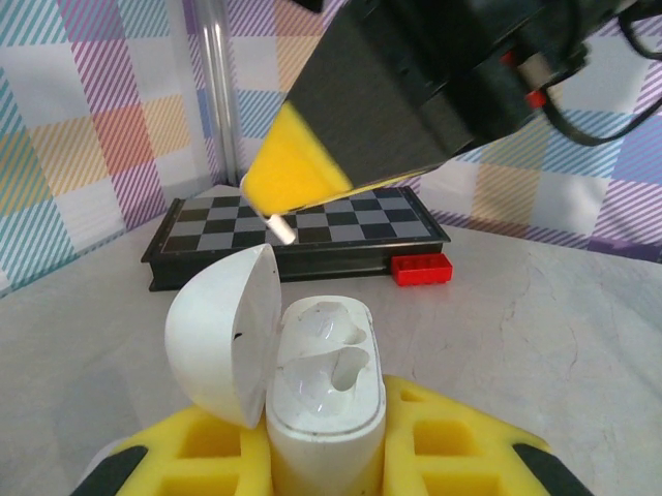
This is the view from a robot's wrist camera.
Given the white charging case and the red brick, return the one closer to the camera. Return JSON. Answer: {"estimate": "white charging case"}
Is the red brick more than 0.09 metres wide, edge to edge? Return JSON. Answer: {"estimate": false}
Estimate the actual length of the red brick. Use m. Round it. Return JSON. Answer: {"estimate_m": 0.07}
